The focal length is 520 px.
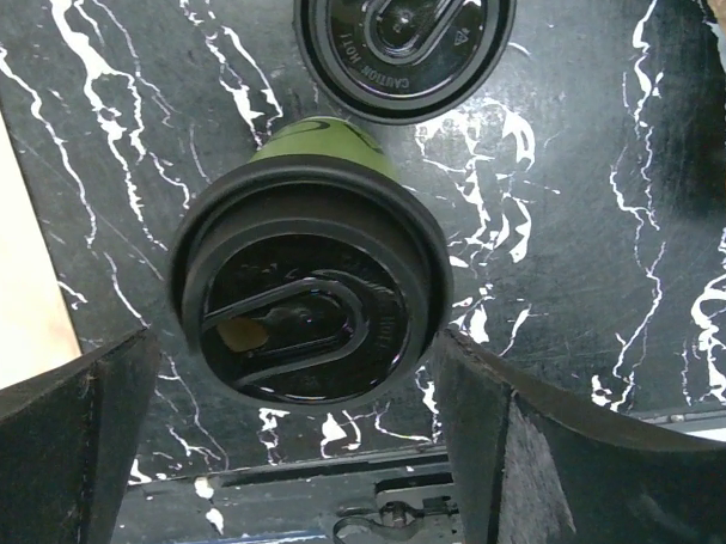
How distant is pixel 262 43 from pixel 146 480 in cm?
31.3

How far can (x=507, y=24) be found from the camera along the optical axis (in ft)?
0.699

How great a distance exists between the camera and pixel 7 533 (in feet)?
0.239

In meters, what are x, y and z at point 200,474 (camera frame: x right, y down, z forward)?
(-0.118, 0.147, 0.365)

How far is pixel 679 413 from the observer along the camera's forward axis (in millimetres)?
339

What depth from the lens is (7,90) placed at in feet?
0.745

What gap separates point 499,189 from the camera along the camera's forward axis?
0.853ft

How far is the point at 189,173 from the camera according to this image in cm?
25.1

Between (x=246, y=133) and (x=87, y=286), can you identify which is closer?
(x=246, y=133)

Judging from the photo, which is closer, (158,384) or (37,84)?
(37,84)

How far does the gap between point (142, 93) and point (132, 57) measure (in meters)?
0.016

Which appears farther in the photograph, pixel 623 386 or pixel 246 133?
pixel 623 386

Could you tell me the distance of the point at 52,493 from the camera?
85mm

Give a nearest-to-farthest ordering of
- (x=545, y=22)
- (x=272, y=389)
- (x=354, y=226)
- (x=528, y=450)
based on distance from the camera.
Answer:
(x=528, y=450) < (x=354, y=226) < (x=272, y=389) < (x=545, y=22)

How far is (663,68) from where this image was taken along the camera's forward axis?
23.4 cm

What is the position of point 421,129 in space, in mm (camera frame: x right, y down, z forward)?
(27, -66, 244)

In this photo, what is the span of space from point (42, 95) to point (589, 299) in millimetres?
297

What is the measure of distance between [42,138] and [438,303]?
0.210 metres

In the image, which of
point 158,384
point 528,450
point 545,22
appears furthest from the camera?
point 158,384

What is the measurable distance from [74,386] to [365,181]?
85 mm

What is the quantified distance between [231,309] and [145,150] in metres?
0.140

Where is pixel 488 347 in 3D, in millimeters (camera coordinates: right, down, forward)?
(73, 44, 309)

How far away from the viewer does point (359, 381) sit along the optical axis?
0.157 m
